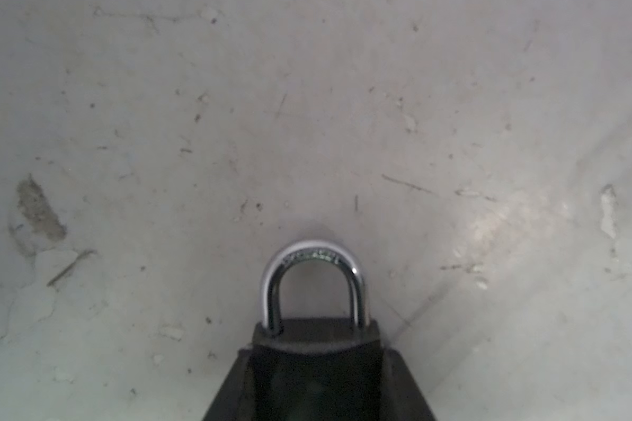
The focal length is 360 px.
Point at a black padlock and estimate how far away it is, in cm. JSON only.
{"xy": [317, 358], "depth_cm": 8.5}
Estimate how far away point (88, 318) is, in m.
0.104
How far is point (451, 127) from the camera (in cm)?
8.4
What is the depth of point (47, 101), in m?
0.093
